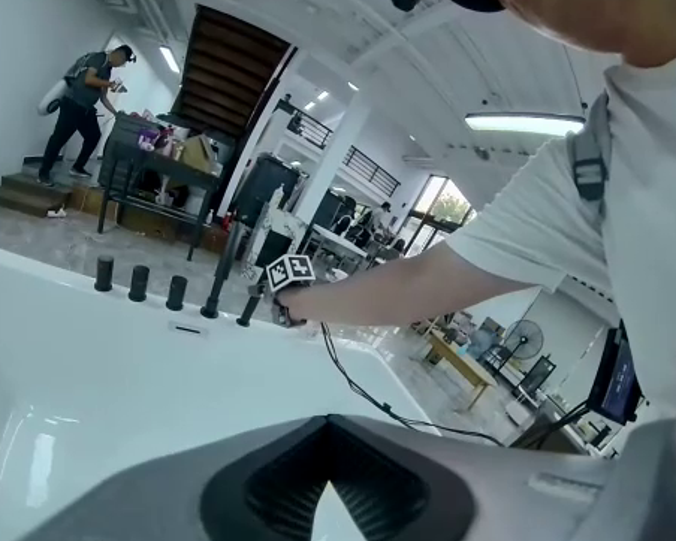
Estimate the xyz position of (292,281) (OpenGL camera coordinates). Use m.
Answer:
(-0.099, -0.023, -0.484)

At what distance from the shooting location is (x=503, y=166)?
8.360 feet

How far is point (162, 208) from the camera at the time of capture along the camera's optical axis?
1948 millimetres

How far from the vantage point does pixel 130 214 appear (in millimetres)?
1901

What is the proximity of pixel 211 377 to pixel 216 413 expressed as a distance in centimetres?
9.2

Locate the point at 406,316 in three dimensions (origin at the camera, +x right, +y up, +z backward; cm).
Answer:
(11.6, -7.5, -37.2)

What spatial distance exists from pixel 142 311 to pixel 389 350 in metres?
2.612

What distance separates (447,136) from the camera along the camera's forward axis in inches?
120.89

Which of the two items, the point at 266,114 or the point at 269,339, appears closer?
the point at 269,339

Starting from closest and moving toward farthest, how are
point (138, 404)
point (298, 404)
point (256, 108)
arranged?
point (138, 404) < point (298, 404) < point (256, 108)

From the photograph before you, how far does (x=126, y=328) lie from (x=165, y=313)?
110 mm

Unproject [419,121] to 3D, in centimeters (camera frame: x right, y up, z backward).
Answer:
(117.9, 217.0, -300.1)

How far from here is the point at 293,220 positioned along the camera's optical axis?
7.685 ft

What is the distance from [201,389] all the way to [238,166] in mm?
2788

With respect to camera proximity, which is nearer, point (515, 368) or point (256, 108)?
point (256, 108)

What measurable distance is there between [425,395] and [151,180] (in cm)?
382.7

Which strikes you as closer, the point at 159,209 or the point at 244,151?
the point at 159,209

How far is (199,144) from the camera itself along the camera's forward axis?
6.620 feet

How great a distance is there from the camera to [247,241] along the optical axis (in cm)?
267.4

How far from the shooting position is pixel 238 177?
8.437 feet

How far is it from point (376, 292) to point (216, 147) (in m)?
3.598

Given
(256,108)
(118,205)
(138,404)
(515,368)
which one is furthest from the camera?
(515,368)

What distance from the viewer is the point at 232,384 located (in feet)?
1.412
